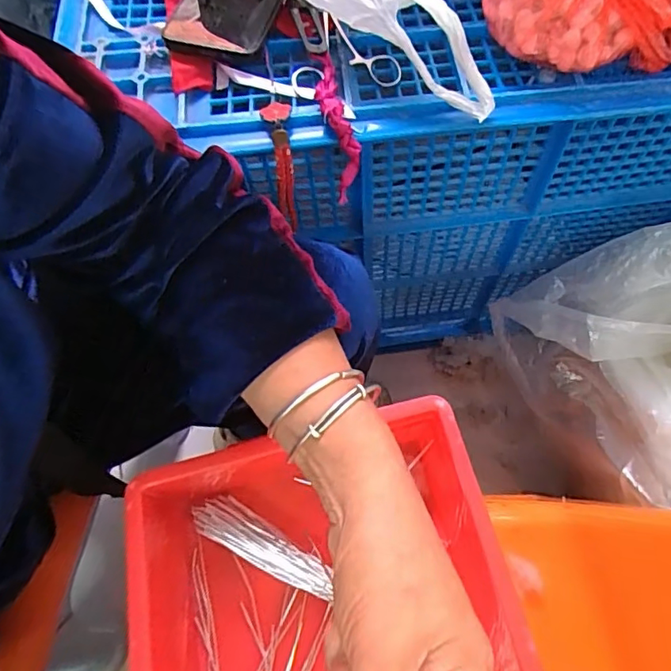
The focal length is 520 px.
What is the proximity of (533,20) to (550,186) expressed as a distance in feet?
0.555

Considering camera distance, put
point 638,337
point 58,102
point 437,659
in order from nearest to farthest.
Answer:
point 437,659, point 58,102, point 638,337

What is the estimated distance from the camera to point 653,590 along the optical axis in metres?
0.349

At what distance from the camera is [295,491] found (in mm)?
486

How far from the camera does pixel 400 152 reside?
16.58 inches

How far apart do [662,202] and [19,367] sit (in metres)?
0.603

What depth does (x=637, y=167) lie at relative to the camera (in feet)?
1.537

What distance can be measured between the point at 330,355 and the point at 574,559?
271 millimetres

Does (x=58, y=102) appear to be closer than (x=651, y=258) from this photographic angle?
Yes

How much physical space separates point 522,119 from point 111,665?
77.0 centimetres

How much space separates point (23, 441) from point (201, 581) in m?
0.186

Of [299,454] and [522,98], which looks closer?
[299,454]

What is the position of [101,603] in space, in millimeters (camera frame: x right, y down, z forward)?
(-286, 324, 729)

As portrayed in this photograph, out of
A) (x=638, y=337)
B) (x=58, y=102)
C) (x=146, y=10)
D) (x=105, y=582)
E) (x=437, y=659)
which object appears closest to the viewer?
(x=437, y=659)

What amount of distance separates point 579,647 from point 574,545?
0.238 feet

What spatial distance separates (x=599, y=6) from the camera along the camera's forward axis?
0.337 m

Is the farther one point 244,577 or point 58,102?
point 244,577

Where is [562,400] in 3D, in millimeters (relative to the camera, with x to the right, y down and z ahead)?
(241, 66, 540)

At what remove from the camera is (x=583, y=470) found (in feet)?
1.850

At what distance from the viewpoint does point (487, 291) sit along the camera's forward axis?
711mm

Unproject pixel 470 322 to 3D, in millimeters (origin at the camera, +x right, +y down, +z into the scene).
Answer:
(214, -24, 795)

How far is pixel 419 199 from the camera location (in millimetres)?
486

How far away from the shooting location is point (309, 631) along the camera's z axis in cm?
44.0
